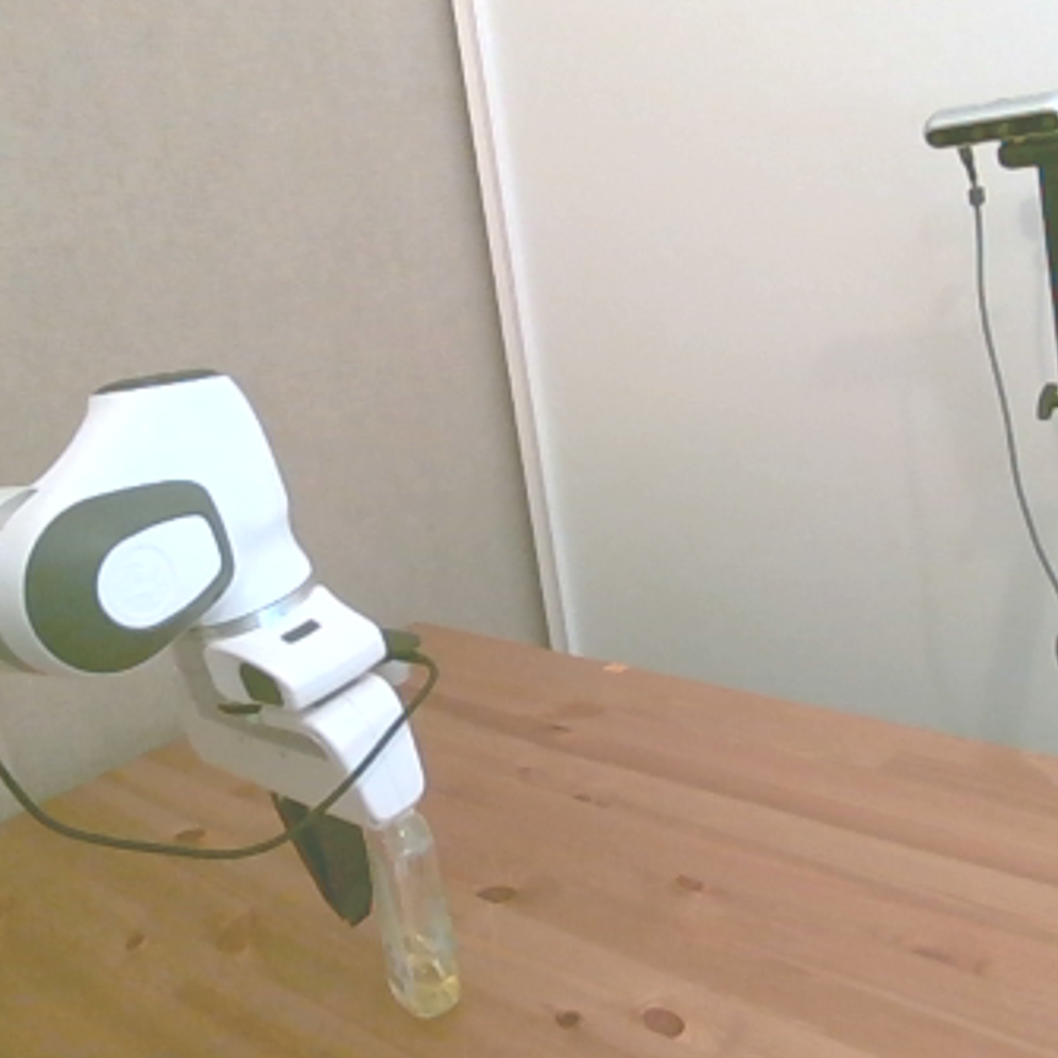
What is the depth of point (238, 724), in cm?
73.7
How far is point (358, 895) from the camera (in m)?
0.75
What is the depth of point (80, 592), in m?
0.57
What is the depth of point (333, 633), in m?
0.67
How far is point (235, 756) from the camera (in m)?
0.76
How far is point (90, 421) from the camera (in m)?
0.63
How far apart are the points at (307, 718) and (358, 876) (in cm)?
14.6
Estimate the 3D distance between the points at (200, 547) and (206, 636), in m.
0.07
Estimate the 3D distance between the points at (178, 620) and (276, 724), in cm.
12.3
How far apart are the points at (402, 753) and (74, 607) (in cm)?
18.8
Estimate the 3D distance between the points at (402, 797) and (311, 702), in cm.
7.4
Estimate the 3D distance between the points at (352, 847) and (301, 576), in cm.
16.9
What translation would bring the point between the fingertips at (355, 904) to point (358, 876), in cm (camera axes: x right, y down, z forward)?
0.7, -2.6, -2.8
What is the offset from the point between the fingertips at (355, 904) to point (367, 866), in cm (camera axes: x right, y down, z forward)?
1.2, -3.1, -2.4
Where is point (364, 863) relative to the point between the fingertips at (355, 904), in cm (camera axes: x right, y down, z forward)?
1.1, -3.3, -2.6
